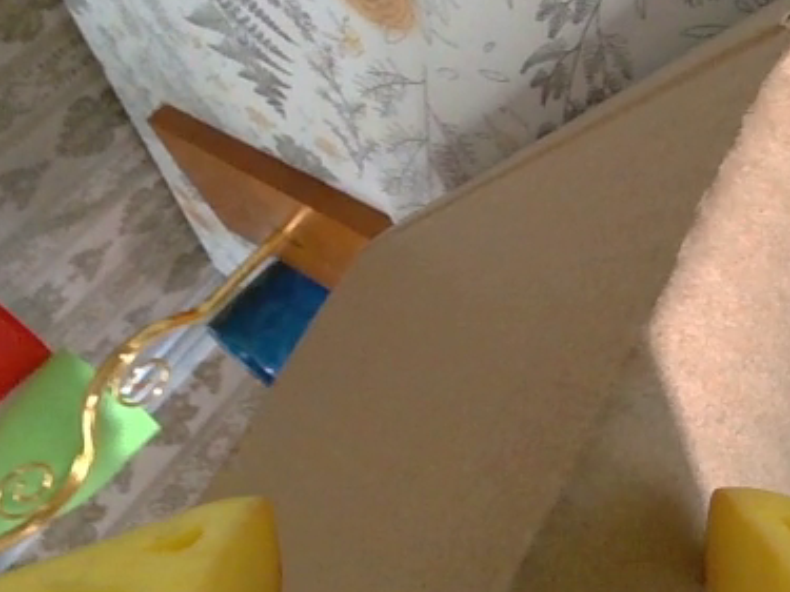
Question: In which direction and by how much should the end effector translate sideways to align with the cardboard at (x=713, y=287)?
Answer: Right by 29 millimeters

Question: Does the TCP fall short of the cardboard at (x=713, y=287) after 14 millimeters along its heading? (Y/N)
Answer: Y

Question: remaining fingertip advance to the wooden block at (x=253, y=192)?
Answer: Approximately 404 millimeters

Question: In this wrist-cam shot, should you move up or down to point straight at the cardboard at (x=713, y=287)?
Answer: Up

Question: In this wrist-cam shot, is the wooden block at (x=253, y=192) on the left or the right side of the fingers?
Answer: Left

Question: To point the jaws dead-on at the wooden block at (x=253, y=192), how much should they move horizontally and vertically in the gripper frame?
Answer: Left by 141 millimeters; down by 131 millimeters

